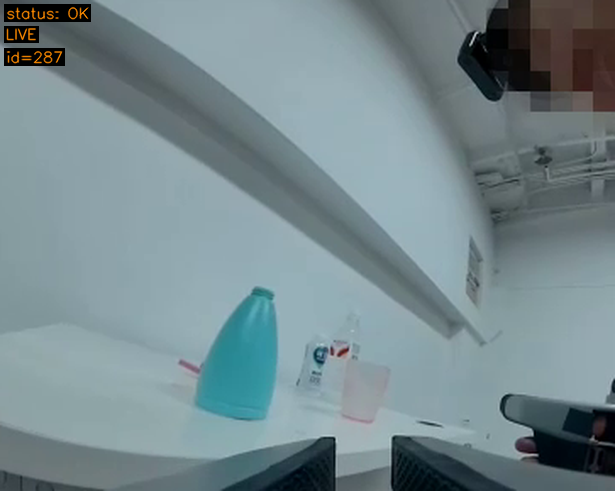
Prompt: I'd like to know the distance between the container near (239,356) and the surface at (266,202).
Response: 0.772 metres

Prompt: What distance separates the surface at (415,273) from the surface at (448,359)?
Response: Estimated: 0.942 metres.

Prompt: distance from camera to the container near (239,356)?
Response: 0.238 metres from the camera.

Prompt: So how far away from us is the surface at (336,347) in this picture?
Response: I'd say 0.557 metres.

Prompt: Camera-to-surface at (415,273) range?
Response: Estimated at 1.335 metres.

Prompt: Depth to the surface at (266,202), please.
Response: 0.960 metres from the camera.

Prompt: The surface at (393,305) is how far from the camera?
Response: Around 1.322 metres.

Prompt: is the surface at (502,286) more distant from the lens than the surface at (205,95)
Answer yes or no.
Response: yes

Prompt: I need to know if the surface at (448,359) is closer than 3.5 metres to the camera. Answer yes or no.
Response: yes

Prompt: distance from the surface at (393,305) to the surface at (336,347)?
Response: My estimate is 0.872 metres.

